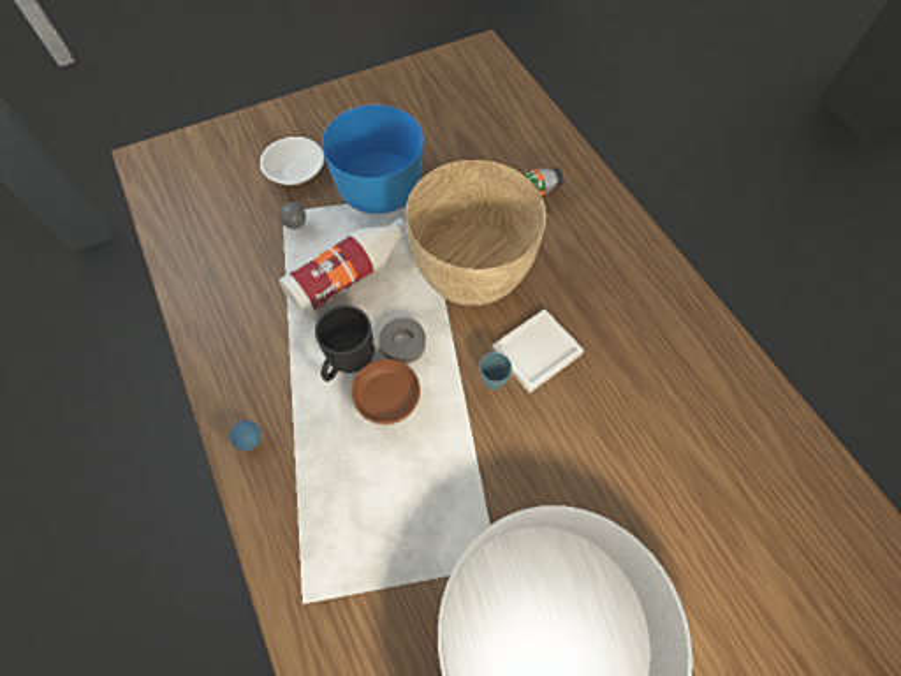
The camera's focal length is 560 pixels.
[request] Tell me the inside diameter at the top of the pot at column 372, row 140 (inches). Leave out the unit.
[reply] 6.2
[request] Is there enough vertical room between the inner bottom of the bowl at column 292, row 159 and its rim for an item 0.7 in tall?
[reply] yep
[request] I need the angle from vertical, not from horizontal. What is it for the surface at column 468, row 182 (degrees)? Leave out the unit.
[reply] 4
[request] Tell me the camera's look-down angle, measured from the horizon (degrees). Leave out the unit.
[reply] 63
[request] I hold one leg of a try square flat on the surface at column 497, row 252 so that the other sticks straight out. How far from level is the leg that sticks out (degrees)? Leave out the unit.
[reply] 90
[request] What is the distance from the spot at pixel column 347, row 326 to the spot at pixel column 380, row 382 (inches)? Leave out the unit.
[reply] 4.0
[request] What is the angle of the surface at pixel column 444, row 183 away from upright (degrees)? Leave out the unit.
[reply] 3
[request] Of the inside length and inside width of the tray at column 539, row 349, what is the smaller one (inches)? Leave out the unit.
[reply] 2.9
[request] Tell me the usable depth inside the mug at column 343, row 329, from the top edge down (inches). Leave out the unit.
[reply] 2.4
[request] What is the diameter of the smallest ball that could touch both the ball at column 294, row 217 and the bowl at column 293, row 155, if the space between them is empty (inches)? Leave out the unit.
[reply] 1.6
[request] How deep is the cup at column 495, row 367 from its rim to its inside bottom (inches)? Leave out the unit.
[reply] 1.7
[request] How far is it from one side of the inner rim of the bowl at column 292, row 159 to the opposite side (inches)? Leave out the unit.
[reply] 3.9
